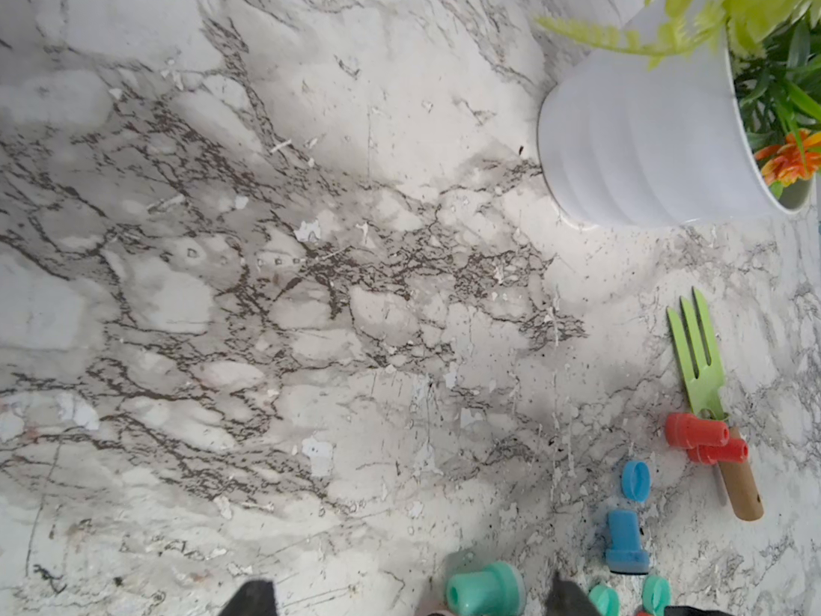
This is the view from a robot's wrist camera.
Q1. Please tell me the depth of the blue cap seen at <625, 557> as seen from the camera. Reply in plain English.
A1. The blue cap seen at <625, 557> appears at a camera distance of 12.5 inches.

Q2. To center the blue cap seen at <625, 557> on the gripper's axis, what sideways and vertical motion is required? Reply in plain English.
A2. To center the blue cap seen at <625, 557> on the tool axis, the gripper moves 5.5 inches to the right and 7.2 inches down.

